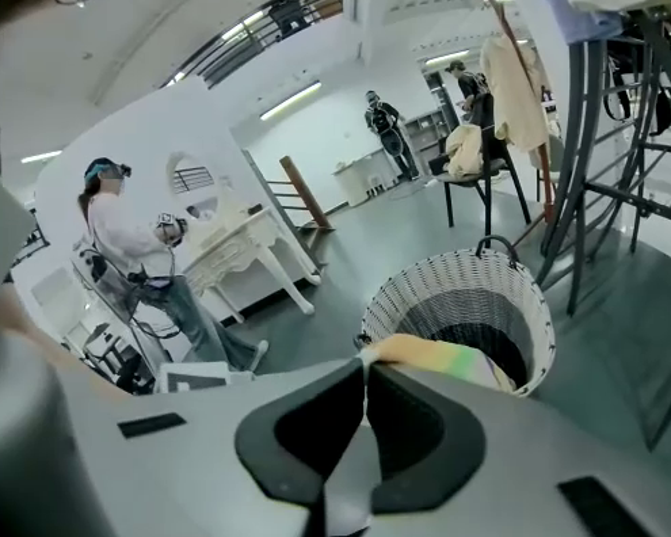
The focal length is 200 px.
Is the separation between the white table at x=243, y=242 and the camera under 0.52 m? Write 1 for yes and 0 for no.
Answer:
0
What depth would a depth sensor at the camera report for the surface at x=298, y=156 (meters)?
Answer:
About 3.9 m
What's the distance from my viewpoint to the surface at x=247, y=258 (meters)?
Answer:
About 1.3 m
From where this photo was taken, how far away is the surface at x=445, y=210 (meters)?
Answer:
About 1.7 m
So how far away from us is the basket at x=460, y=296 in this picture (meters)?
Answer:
About 0.6 m
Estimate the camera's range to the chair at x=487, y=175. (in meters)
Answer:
About 0.8 m
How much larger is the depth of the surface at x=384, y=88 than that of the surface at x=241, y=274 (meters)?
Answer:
About 1.2 m
